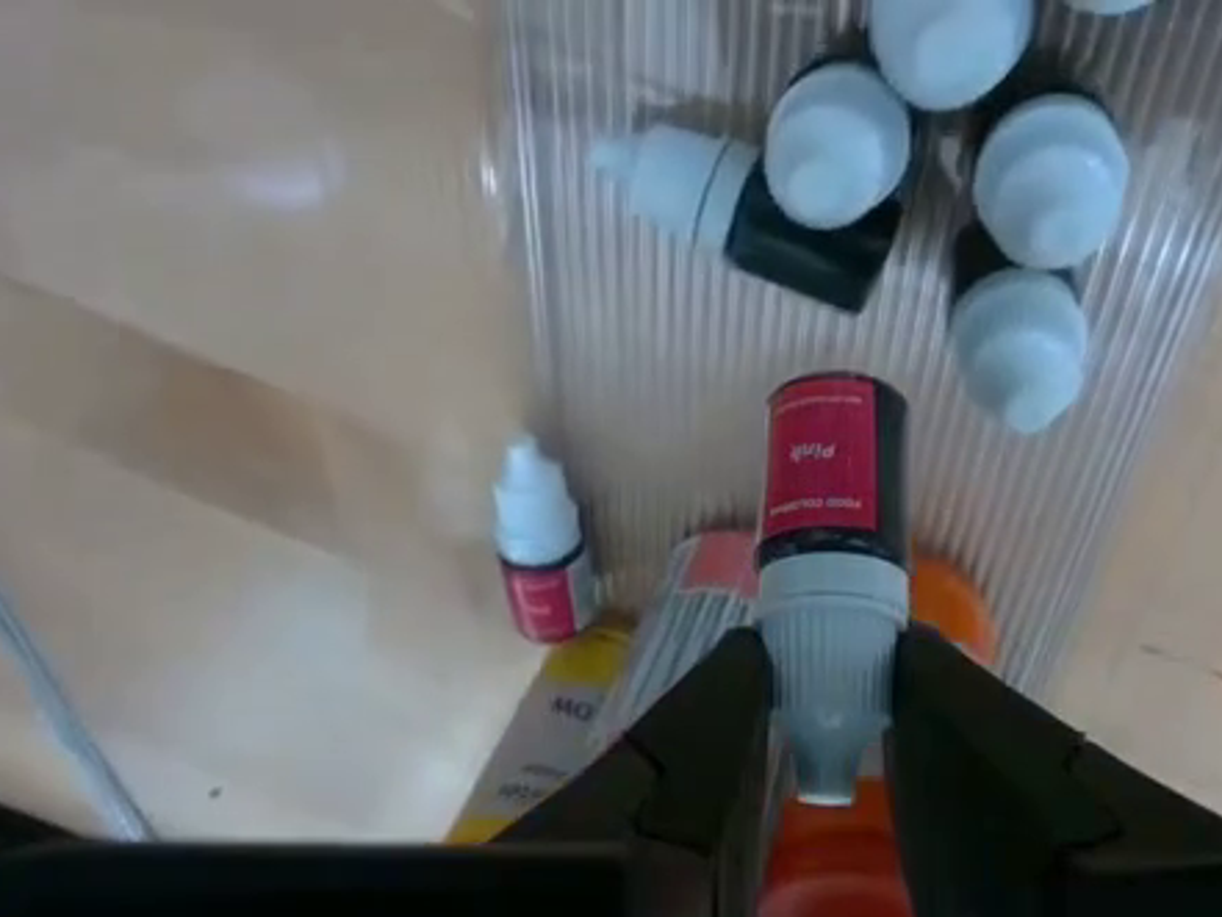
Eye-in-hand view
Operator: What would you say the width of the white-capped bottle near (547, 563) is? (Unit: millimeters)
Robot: Around 18 mm.
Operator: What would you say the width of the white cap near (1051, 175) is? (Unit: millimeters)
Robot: Around 20 mm.
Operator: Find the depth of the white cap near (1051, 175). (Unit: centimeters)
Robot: Around 11.8 cm.
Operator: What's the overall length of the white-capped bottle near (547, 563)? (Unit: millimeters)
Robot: Around 46 mm.
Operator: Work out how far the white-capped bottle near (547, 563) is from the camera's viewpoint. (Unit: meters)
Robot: Around 0.194 m.
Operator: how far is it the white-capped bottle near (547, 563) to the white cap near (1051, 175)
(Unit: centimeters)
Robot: Around 12.6 cm.
